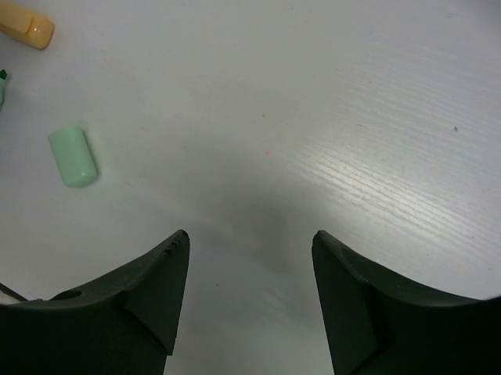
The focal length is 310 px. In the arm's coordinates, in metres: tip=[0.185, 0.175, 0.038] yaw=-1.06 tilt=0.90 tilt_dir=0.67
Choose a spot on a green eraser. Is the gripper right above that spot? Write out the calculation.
Green eraser: at (68, 144)
Going straight down, the gripper lands at: (266, 228)
Gap right in the picture: about -0.136 m
Gap up in the picture: about 0.059 m
Picture right, in the arm's axes = (cos(yaw), sin(yaw)) = (cos(-1.06), sin(-1.06)) = (0.489, -0.872)
Picture up, in the arm's axes = (-sin(yaw), cos(yaw)) = (0.872, 0.489)
Move = gap right * picture right + gap up * picture up = -0.136 * (0.489, -0.872) + 0.059 * (0.872, 0.489) = (-0.015, 0.147) m
New position = tip + move = (0.185, 0.175) + (-0.015, 0.147) = (0.170, 0.322) m
Distance to move = sqrt((-0.015)^2 + 0.147^2) = 0.148 m
Lined up (within 0.02 m)? 0.148 >= 0.02, so no
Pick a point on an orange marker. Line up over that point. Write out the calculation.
Orange marker: at (28, 26)
Going straight down, the gripper lands at: (266, 228)
Gap right in the picture: about -0.166 m
Gap up in the picture: about 0.142 m
Picture right, in the arm's axes = (cos(yaw), sin(yaw)) = (cos(-1.06), sin(-1.06)) = (0.489, -0.872)
Picture up, in the arm's axes = (-sin(yaw), cos(yaw)) = (0.872, 0.489)
Move = gap right * picture right + gap up * picture up = -0.166 * (0.489, -0.872) + 0.142 * (0.872, 0.489) = (0.043, 0.214) m
New position = tip + move = (0.185, 0.175) + (0.043, 0.214) = (0.228, 0.389) m
Distance to move = sqrt(0.043^2 + 0.214^2) = 0.218 m
Lined up before the move (within 0.02 m)? 0.218 >= 0.02, so no
